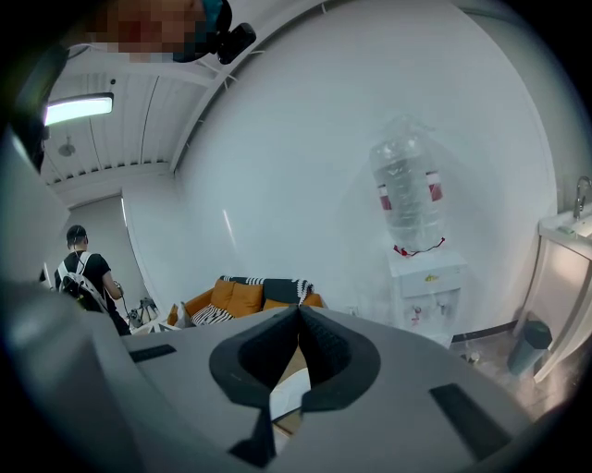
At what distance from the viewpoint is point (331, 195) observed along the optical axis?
783mm

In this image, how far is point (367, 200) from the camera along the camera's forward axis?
2.251ft

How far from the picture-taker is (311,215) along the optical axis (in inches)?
34.99

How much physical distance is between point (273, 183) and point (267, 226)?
0.349 metres

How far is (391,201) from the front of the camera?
45.1cm

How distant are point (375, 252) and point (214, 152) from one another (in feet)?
5.962

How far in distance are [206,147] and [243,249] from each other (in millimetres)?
1356

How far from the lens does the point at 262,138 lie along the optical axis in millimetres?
924

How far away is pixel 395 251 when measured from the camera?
22.18 inches

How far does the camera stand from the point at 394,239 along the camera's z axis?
0.526m

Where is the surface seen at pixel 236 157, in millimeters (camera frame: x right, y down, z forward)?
(-575, -734, 1118)

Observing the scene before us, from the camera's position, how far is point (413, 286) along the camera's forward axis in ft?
1.340

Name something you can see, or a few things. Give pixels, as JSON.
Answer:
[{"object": "person", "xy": [87, 272]}]

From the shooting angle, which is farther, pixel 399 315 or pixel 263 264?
pixel 263 264

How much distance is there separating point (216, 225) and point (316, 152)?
1.418 m

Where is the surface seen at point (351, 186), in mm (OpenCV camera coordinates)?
(285, -279, 711)

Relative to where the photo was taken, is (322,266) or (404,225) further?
(322,266)

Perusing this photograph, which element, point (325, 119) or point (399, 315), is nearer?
point (399, 315)
